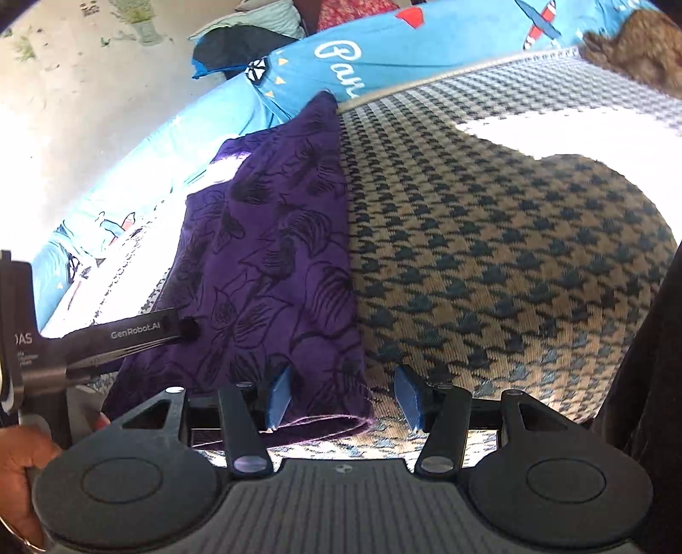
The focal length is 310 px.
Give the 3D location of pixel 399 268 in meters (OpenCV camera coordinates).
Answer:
(0.037, -0.018, 0.204)

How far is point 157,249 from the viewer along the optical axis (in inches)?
18.53

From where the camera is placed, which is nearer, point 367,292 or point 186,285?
point 367,292

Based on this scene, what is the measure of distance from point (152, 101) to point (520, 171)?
150.9 centimetres

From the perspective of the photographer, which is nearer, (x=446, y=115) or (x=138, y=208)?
(x=446, y=115)

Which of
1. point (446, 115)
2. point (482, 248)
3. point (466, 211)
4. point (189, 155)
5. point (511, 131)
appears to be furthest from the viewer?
point (189, 155)

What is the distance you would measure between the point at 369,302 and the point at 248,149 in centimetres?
40.3

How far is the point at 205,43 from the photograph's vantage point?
37.88 inches

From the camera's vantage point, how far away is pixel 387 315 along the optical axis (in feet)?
0.607

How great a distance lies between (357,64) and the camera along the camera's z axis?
0.478 meters

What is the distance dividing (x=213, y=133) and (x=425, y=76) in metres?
0.433

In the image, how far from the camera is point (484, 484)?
0.154ft

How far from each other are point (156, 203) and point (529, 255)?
0.742 m

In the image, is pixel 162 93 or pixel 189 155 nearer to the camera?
pixel 189 155

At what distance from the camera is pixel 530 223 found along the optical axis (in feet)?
0.596

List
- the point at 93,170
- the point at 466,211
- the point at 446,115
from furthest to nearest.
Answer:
the point at 93,170, the point at 446,115, the point at 466,211

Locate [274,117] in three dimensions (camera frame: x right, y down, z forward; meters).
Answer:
(-0.132, -0.345, 0.535)

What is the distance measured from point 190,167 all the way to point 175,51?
122.6 cm

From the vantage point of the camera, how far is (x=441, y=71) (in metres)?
0.470

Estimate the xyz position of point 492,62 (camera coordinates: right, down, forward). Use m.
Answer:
(0.285, -0.444, 0.431)

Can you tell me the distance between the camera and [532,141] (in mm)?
243

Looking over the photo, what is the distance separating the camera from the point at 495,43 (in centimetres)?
42.3

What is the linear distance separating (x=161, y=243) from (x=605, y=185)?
23.62 inches
